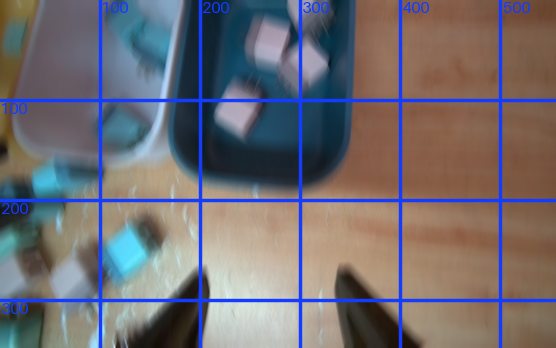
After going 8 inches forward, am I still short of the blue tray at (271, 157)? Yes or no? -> no
